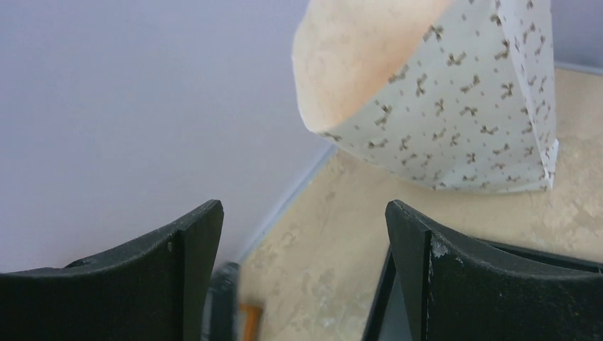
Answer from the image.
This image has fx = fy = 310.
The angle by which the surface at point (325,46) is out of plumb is 1 deg.
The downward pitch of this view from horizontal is 44 deg.
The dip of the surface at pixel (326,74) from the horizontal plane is 81 deg.
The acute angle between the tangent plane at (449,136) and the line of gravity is 9 deg.
